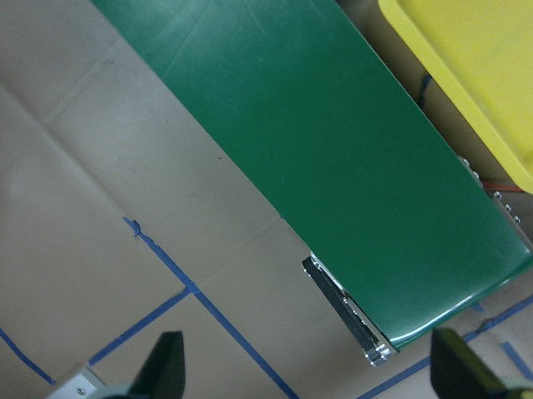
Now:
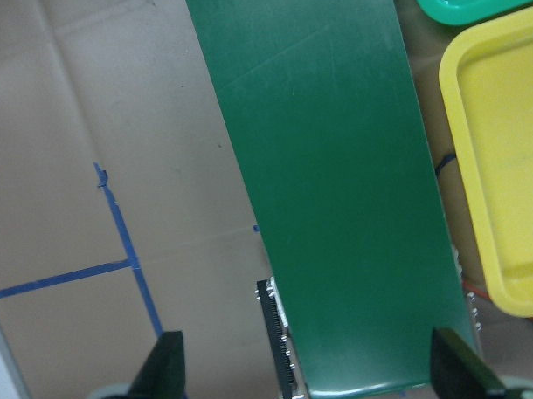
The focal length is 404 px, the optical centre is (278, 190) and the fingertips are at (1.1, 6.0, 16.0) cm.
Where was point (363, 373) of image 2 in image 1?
[428, 304]
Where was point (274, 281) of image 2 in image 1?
[314, 254]
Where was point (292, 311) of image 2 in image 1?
[341, 273]
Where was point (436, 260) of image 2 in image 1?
[450, 175]
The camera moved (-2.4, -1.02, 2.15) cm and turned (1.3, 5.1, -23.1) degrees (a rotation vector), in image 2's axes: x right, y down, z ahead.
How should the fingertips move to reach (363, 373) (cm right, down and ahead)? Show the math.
Match in image 1: (428, 304)
Lens distortion: small
Without the rotation = (428, 304) rotated by (-1.3, -5.1, 23.1) degrees = (333, 353)
Parallax in x = 333 - 363 = -30 px
Pixels from centre = 333 - 278 = 55 px
Depth = (focal length · move right - pixels from centre · move ahead) / parallax = (404 · (-2.4) - 55 · 2.15) / (-30) = (-969.6 - 118.25) / (-30) = -1087.85 / (-30) = 36.3 cm
Right of the camera = (x - centre x) · depth / focal length = (363 - 278) · 36.3 / 404 = 7.6 cm
Down from the camera = (y - centre y) · depth / focal length = (373 - 190) · 36.3 / 404 = 16.4 cm
Offset = (right, down, depth) - fingertips = (7.6, 16.4, 36.3) - (1.1, 6.0, 16.0) = (6.5, 10.4, 20.3) cm
Between the fingers? no
